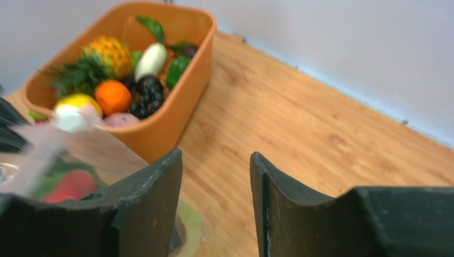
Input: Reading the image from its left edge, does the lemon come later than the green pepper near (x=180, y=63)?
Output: no
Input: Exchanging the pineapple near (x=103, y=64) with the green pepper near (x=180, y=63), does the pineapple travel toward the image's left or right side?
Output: right
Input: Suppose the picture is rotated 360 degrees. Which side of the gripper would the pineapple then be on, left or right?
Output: left
